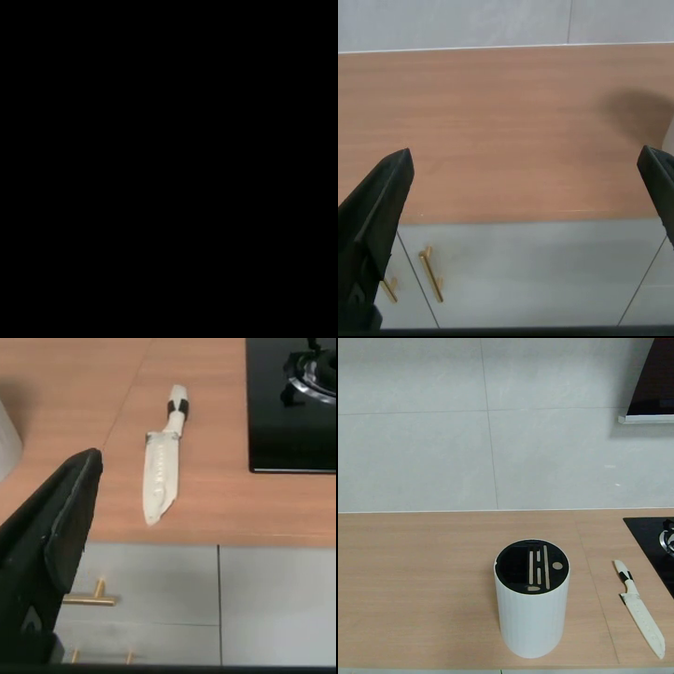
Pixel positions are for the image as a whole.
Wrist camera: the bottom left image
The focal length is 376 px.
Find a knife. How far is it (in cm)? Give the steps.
Location: (161, 459)
Edge pixels: (146, 452), (179, 457)
Span in pixels = √((179 − 146)² + (457 − 452)²) = 33 px
Real span ≈ 4.2 cm
Depth = focal length × real span / span in pixels = 376 × 4.2 / 33 = 47.9 cm
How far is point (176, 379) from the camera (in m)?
0.61
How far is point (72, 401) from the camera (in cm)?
57.2
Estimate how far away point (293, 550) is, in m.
0.42
